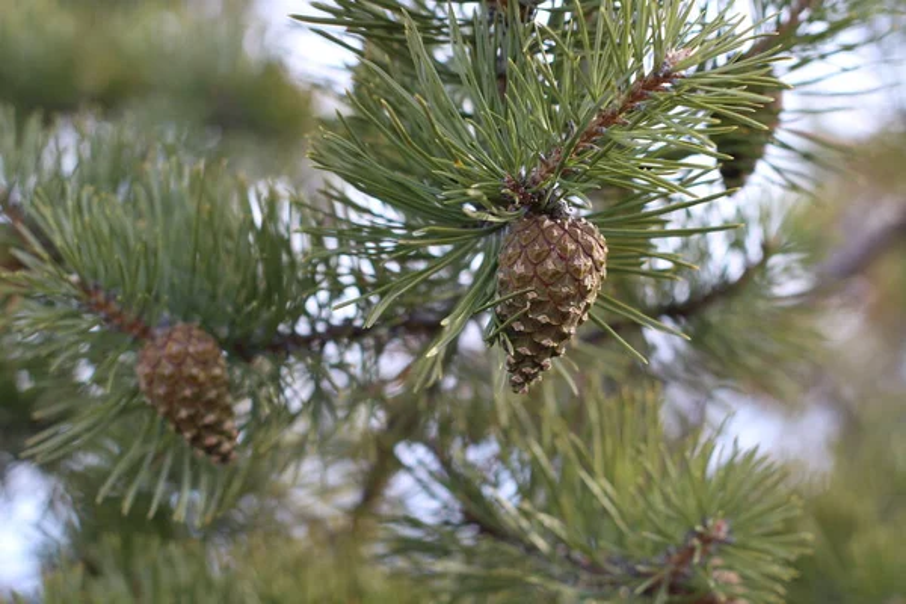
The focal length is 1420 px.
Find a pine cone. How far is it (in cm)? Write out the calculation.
Position in the image: (548, 289)
Endpoints: (520, 391), (565, 218)
Size in pixels = sqrt((565 - 520)**2 + (391 - 218)**2) = 179 px
Physical size ~ 4.8 cm
Distance = focal length * physical size / size in pixels = 1420 * 4.8 / 179 = 38.1 cm
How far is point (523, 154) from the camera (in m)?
0.39
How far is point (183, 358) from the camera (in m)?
0.44
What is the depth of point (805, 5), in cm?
47.0
